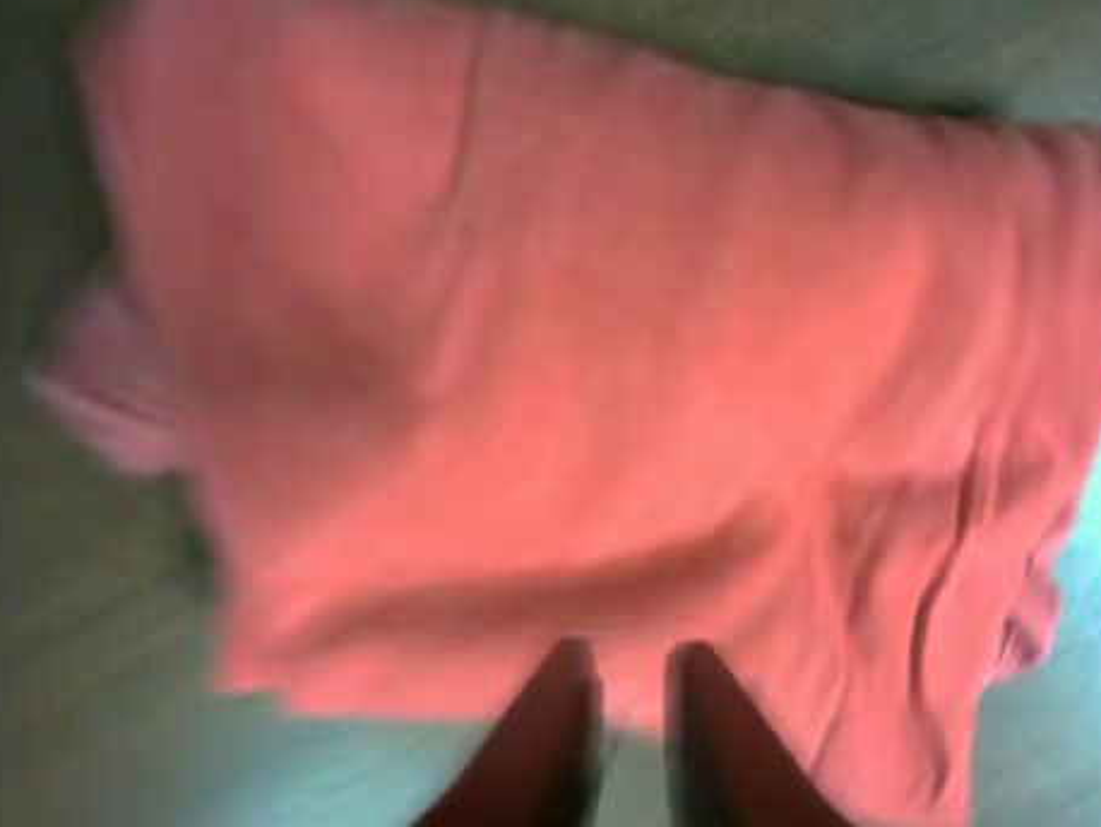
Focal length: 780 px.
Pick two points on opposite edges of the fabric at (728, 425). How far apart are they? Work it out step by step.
Actual size ≈ 26.3 cm
Edge pixels: (92, 301), (1079, 494)
Size in pixels = √((1079 − 92)² + (494 − 301)²) = 1006 px
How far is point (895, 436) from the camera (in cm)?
16.4
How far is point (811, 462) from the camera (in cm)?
16.8
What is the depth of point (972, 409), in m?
0.16
